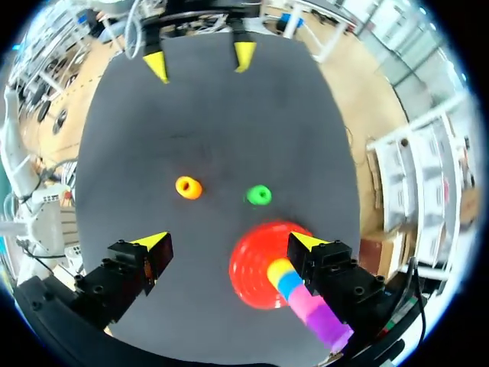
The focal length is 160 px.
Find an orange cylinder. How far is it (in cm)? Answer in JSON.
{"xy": [189, 187], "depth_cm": 22.5}
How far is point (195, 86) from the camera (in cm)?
29.8
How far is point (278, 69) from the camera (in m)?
0.32
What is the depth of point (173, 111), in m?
0.29
